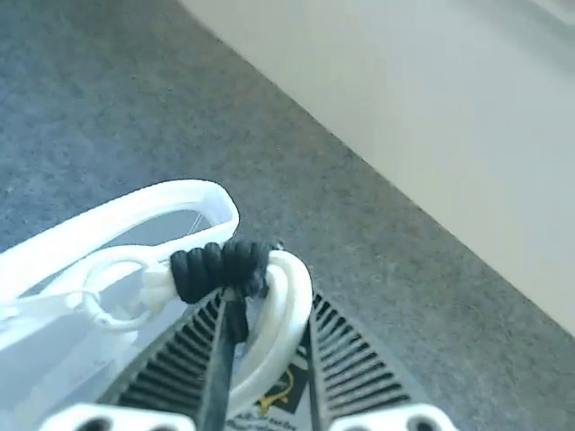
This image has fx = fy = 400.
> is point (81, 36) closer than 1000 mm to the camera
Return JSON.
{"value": true}
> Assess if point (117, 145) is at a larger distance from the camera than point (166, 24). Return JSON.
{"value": false}
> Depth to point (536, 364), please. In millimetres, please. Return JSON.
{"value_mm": 413}
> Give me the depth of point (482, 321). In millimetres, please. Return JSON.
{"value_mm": 424}
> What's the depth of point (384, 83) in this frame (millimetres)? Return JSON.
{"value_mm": 436}
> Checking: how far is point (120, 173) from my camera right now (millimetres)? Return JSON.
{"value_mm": 401}
